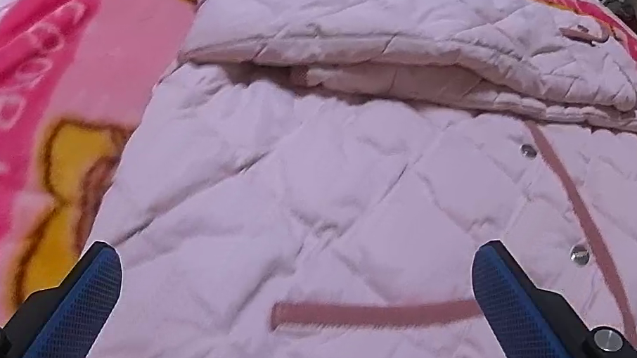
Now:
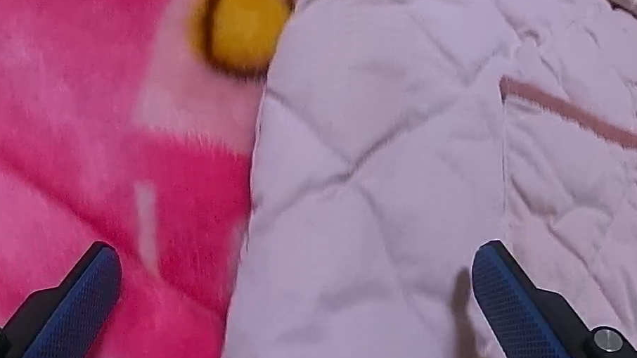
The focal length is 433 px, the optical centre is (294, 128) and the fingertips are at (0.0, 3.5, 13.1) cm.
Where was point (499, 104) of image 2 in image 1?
[264, 340]
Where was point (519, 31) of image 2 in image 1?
[315, 227]
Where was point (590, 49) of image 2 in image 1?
[420, 203]
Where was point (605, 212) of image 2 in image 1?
out of view
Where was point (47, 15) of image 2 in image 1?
out of view
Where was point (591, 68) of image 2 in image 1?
[413, 234]
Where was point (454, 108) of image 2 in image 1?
out of view
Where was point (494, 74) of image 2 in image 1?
[264, 305]
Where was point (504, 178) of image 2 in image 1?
out of view
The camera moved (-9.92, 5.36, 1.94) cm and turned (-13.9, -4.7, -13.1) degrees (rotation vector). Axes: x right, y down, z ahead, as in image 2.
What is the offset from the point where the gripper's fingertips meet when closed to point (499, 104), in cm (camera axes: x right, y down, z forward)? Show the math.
Same point in image 1: (264, 340)
Lens distortion: too large to triangulate
Estimated depth ≈ 16.6 cm
Right of the camera ≈ 8.6 cm
Down from the camera ≈ -1.0 cm
From the fingertips = (right, down, depth) − fingertips = (8.6, -1.0, 16.6) − (0.0, 3.5, 13.1) = (8.6, -4.5, 3.5) cm
Is that point where the fingertips would close? no
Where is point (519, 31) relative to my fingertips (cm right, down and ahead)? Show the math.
Same point in image 1: (315, 227)
Lens distortion: too large to triangulate
Estimated depth ≈ 20.5 cm
Right of the camera ≈ 12.1 cm
Down from the camera ≈ -5.2 cm
From the fingertips = (right, down, depth) − fingertips = (12.1, -5.2, 20.5) − (0.0, 3.5, 13.1) = (12.1, -8.7, 7.4) cm
Is that point where the fingertips would close? no
